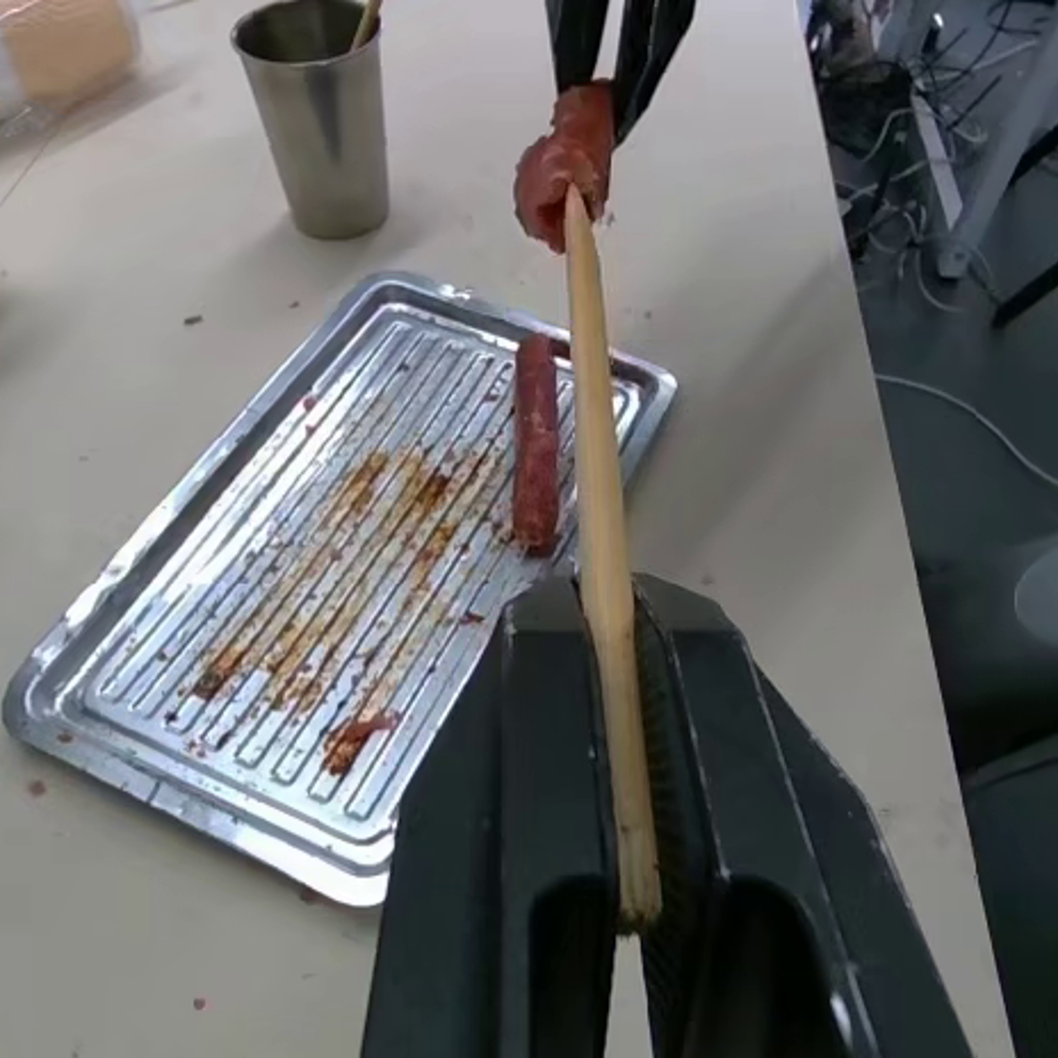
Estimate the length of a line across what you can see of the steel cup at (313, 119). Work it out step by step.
Actual size ~ 5.2 cm
Edge pixels: (264, 122), (385, 117)
Size in pixels = sqrt((385 - 264)**2 + (122 - 117)**2) = 121 px
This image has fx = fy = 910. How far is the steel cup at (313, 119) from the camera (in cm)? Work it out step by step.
Distance = focal length * actual size / size in pixels = 910 * 5.2 / 121 = 39.1 cm
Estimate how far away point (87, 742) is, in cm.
26.1
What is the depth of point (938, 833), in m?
0.251
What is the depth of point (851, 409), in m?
0.352
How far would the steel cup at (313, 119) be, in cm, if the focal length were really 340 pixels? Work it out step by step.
Distance = focal length * actual size / size in pixels = 340 * 5.2 / 121 = 14.6 cm
